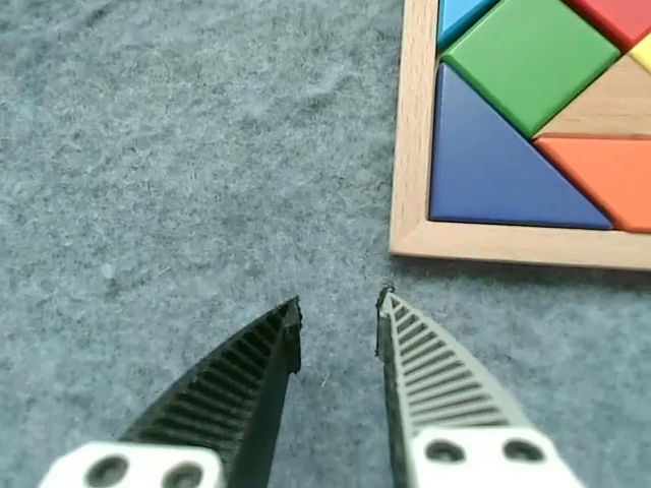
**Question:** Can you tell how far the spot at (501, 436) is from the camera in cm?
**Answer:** 7.6 centimeters.

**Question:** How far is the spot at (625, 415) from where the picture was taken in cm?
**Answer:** 12.5 centimeters.

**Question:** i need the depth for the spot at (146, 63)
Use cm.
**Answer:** 15.4 centimeters.

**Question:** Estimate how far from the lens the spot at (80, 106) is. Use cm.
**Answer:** 15.6 centimeters.

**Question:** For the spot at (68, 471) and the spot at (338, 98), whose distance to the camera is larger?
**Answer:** The spot at (338, 98).

